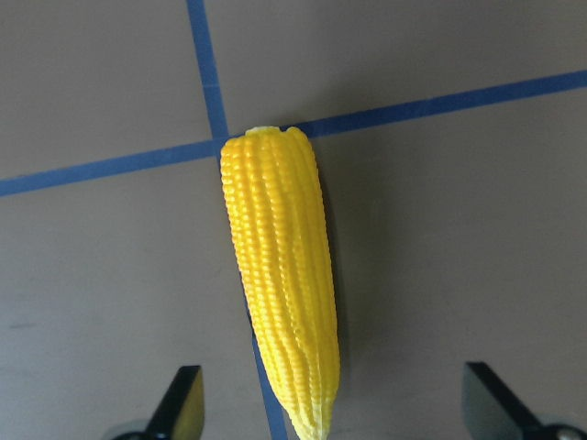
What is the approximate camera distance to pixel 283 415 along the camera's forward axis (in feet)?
0.91

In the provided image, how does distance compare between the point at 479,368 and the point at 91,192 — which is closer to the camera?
the point at 479,368

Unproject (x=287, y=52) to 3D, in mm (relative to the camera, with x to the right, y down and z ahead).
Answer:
(-6, -97, 248)

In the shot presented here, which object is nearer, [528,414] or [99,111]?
[528,414]

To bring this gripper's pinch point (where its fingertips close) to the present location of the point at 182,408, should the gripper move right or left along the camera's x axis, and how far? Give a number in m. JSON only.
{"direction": "left", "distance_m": 0.045}

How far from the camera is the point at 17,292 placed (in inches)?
10.54

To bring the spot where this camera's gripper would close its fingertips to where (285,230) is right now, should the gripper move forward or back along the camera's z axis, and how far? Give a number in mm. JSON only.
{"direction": "forward", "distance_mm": 60}

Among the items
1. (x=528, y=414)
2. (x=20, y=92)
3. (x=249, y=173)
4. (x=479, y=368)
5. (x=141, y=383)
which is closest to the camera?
(x=528, y=414)

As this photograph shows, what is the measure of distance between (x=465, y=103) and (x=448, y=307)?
4.93 inches

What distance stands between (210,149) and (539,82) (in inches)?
7.82

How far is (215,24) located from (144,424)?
0.26 meters

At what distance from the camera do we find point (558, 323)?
267mm

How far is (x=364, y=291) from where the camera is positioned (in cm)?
26.6

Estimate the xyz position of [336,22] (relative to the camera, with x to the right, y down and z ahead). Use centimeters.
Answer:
(2.2, -11.4, 24.5)

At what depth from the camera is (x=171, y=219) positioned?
0.26 m

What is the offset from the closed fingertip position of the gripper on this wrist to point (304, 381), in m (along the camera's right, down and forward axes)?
(-0.008, 0.030, 0.070)

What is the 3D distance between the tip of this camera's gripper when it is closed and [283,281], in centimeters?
7.1

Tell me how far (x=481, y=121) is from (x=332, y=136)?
0.09 m

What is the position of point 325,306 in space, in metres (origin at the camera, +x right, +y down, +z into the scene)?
(0.015, 0.048, 0.233)

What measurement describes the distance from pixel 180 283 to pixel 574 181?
0.818 feet

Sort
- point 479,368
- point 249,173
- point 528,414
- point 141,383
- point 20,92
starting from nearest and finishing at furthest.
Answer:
point 528,414 < point 479,368 < point 249,173 < point 20,92 < point 141,383

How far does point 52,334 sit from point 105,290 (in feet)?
0.15

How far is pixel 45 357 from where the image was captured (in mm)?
273

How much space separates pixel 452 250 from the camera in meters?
0.26

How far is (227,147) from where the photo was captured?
0.23 m

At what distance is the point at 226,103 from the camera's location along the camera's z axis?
25.2cm

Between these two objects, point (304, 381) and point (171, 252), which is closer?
point (304, 381)
